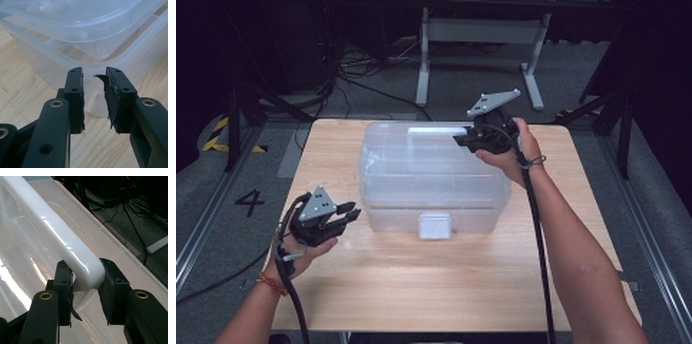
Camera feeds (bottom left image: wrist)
Question: Need depth of pixel (110, 224) from the camera.
Answer: Around 4.8 ft.

Question: Need depth of pixel (108, 213) from the camera.
Answer: Around 5.1 ft.

Question: Need depth of pixel (115, 275) from the camera.
Answer: Around 0.3 ft.

